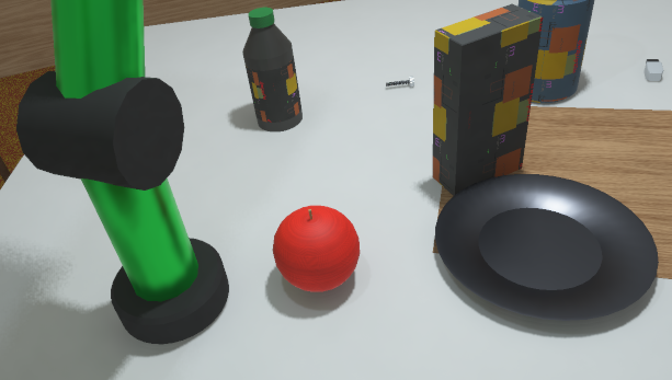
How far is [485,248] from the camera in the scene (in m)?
0.534

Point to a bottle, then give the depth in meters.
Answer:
(271, 73), 0.672 meters

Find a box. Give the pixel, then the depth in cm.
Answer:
[482, 95], 53.3 cm

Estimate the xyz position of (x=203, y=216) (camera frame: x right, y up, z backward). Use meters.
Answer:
(-0.147, -0.029, -0.612)

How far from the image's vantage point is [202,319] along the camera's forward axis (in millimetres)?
482

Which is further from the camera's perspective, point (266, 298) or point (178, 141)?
point (266, 298)

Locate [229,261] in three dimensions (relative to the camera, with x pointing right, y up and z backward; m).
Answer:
(-0.107, -0.071, -0.556)

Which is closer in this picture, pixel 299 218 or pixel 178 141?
pixel 178 141

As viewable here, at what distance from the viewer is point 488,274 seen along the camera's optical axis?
504 mm

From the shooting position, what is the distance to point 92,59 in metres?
0.355

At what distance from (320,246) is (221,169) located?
251 millimetres

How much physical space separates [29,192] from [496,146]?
0.558m

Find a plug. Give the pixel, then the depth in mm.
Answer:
(653, 70), 723 mm

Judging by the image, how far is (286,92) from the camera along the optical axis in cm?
69.5

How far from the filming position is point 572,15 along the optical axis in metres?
0.638

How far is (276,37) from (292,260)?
0.306 meters

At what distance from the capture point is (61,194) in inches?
26.27

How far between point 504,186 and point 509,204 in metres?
0.021

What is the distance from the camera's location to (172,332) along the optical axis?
1.549ft

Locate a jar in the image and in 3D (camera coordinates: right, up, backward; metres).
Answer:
(561,24), at (0.250, 0.184, -0.644)
